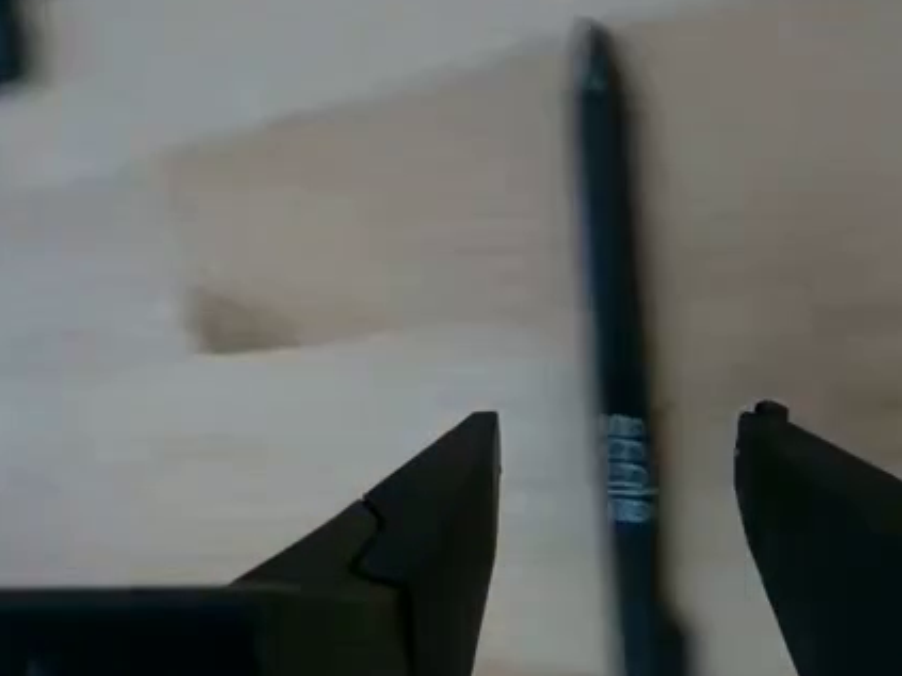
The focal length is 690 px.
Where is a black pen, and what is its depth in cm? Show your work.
Location: (608, 325)
Edges: (592, 358), (648, 352)
Size in pixels = sqrt((648 - 592)^2 + (358 - 352)^2) = 56 px
Actual size ≈ 1.0 cm
Distance = focal length * actual size / size in pixels = 690 * 1.0 / 56 = 12.3 cm
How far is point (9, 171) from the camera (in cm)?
20.5
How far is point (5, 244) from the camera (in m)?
0.209
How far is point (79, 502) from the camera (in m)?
0.204
